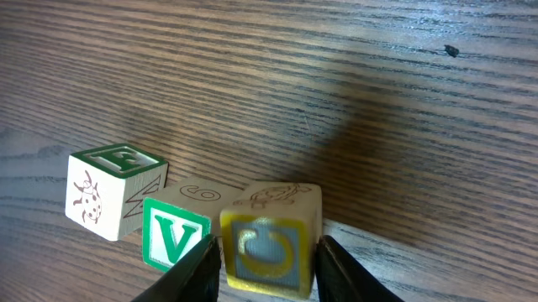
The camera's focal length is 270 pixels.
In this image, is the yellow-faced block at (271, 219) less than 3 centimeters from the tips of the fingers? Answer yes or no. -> yes
